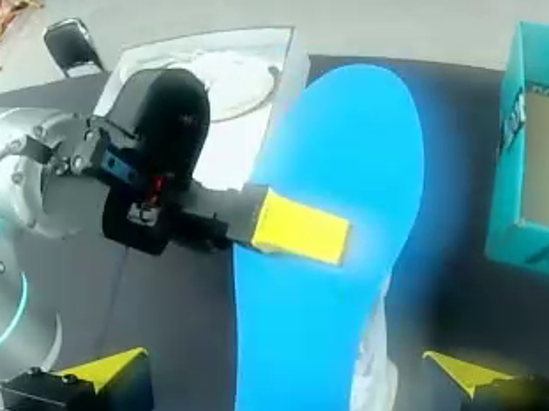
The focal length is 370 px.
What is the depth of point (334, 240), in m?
0.167
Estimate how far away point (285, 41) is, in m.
0.546
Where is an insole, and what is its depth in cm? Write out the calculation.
Pixel: (343, 152)
Edge pixels: (235, 266), (371, 307)
Apparent span = sqrt((371 - 235)**2 + (307 - 266)**2) = 142 px
True span ~ 6.8 cm
Distance from the camera = focal length * true span / apparent span = 370 * 6.8 / 142 = 17.7 cm
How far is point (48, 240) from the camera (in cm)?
70.8
